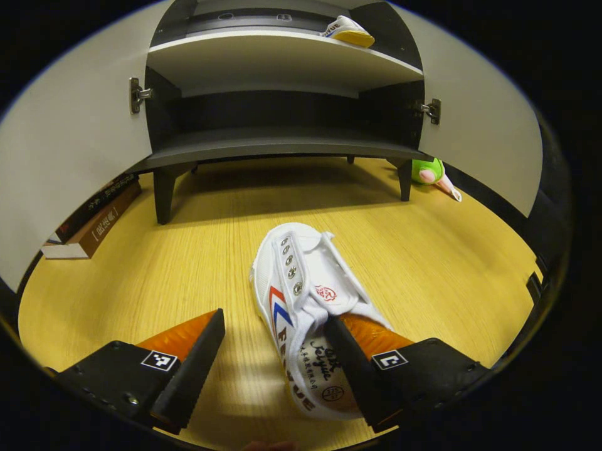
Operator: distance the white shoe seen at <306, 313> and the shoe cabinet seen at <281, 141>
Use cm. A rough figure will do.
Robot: 22 centimetres
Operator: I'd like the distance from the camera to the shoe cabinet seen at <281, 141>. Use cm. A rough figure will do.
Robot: 24 centimetres
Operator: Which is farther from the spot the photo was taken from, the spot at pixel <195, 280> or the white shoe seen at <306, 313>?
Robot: the spot at pixel <195, 280>
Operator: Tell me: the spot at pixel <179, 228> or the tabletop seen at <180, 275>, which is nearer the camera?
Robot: the tabletop seen at <180, 275>
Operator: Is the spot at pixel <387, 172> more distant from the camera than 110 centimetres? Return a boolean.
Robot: false
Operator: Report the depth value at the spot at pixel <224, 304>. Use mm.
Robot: 170 millimetres
